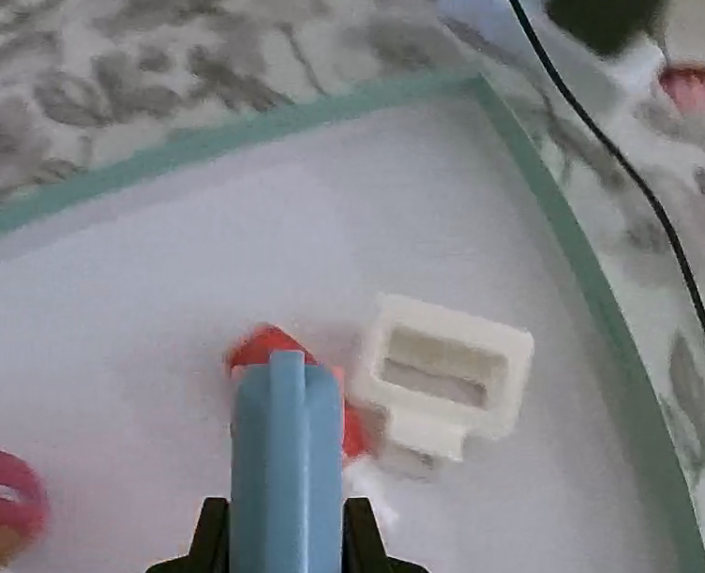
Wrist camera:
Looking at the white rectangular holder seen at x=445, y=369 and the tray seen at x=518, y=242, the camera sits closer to the white rectangular holder.
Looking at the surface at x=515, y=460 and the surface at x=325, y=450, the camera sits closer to the surface at x=325, y=450.
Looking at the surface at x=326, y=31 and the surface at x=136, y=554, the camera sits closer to the surface at x=136, y=554.
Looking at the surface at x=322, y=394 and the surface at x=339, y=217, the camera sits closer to the surface at x=322, y=394.
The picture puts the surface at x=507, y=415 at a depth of 16.4 cm.
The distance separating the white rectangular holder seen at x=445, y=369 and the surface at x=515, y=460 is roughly 4.4 cm.
